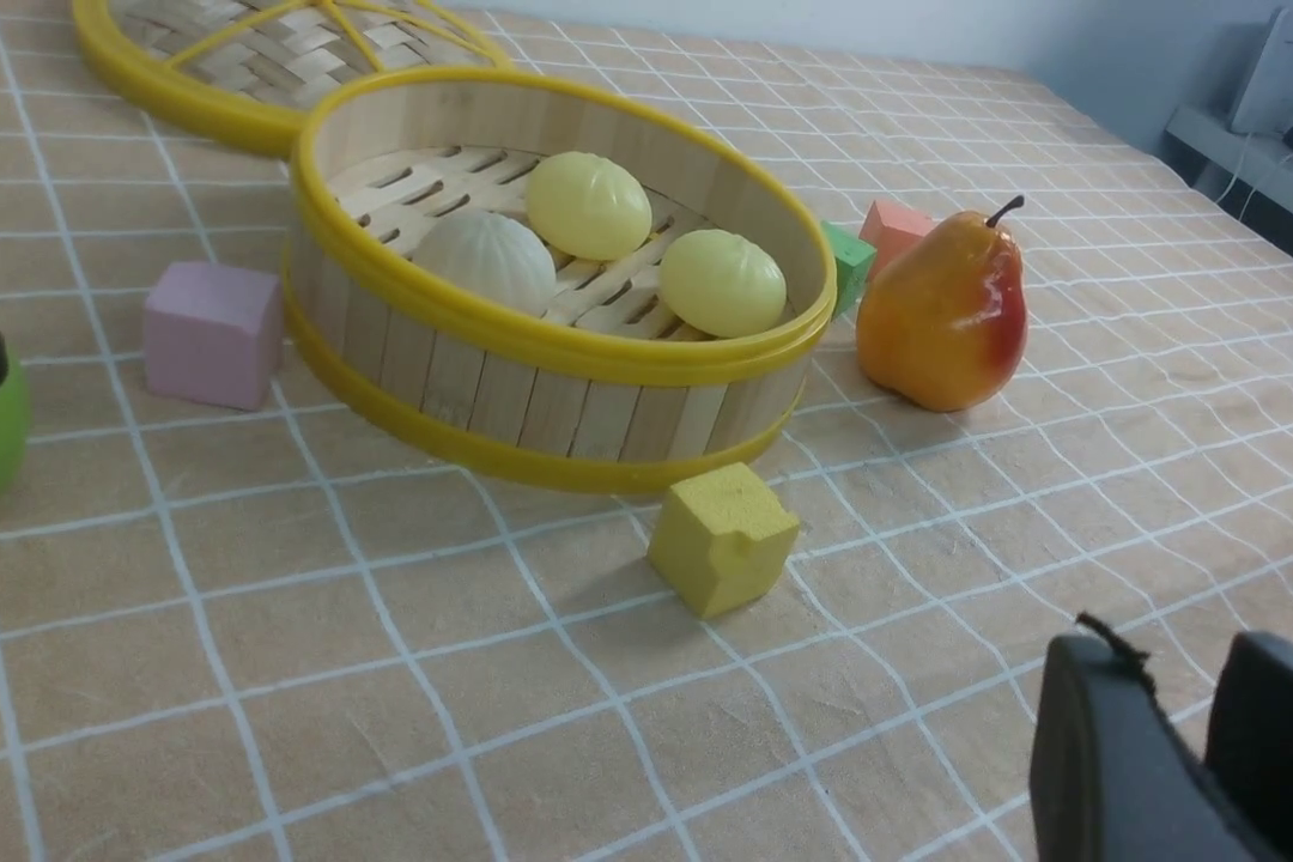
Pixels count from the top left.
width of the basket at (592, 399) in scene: 0.19 m
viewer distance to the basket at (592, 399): 0.37 m
